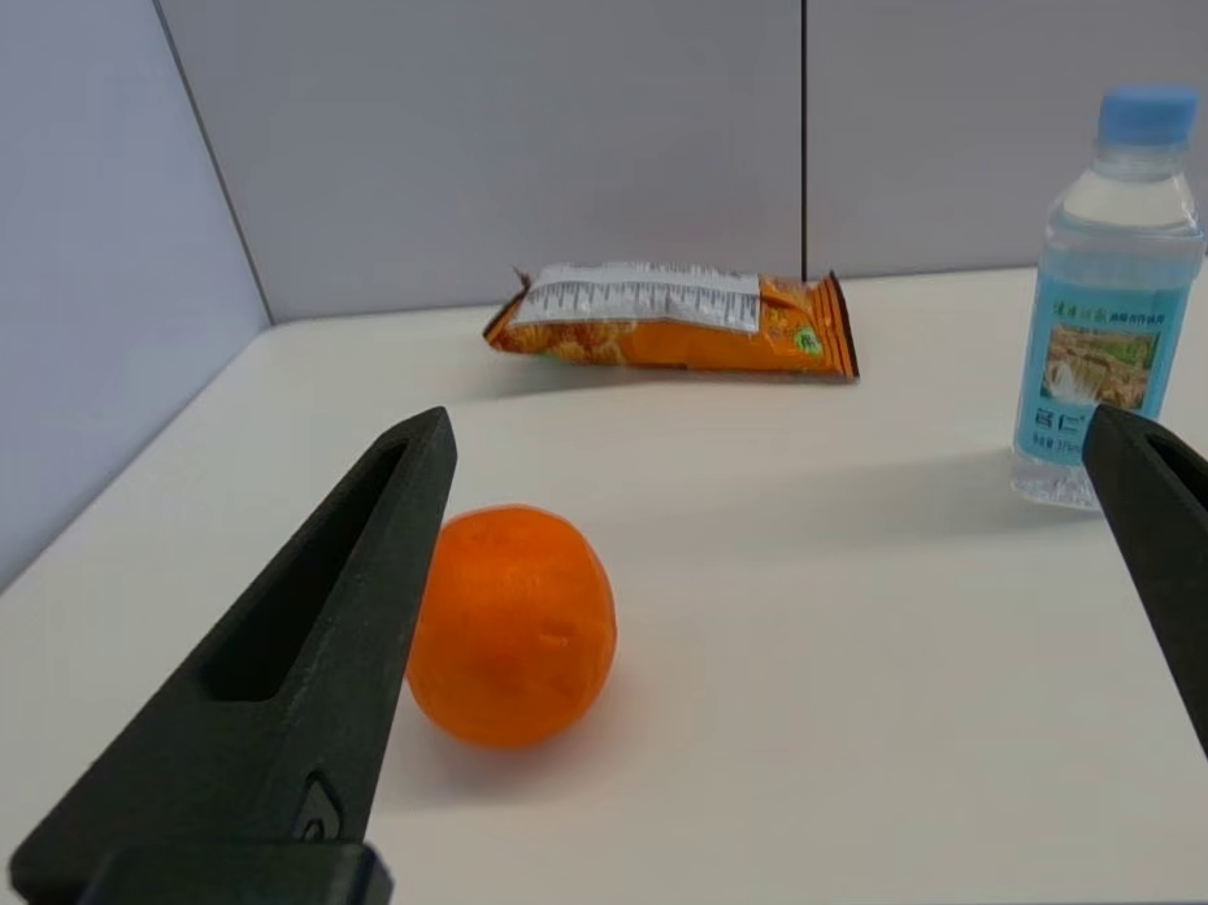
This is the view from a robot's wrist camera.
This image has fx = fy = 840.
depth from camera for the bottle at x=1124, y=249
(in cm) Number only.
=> 31.4
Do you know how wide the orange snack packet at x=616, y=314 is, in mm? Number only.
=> 62
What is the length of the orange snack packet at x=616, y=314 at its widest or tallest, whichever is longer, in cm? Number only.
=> 21.2
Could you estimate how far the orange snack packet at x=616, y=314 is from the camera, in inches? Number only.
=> 19.2
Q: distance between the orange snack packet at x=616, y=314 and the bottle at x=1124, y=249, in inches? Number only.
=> 10.8
